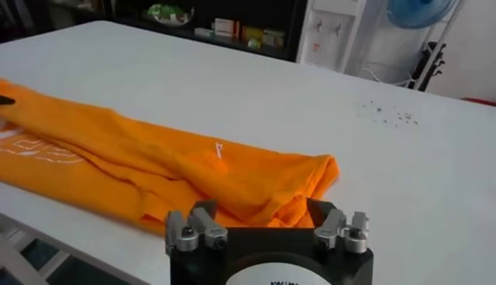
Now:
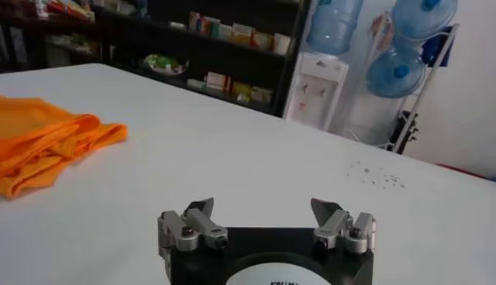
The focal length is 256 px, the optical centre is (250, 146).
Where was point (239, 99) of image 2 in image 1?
[250, 45]
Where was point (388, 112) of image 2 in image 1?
[411, 45]
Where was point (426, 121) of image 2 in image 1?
[452, 51]
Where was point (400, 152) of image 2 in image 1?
[422, 88]
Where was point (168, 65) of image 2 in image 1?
[173, 15]
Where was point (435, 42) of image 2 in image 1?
out of view
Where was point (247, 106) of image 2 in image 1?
[258, 52]
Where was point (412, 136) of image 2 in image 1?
[438, 70]
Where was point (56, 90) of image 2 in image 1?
[66, 53]
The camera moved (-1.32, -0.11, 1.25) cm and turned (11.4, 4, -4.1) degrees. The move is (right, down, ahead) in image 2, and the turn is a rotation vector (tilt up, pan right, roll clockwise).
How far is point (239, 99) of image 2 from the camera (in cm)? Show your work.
Match in image 1: (250, 45)
Lens distortion: small
Without the rotation = (250, 45) rotated by (-11.4, -4, 4.1) degrees = (238, 100)
Shift in x = 238 - 239 = -1 px, too small to triangulate
Depth: about 182.6 cm
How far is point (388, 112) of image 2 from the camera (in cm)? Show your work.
Match in image 1: (411, 45)
Lens distortion: small
Without the rotation = (411, 45) rotated by (-11.4, -4, 4.1) degrees = (384, 113)
Shift in x = 384 - 388 = -4 px, too small to triangulate
Depth: about 178.8 cm
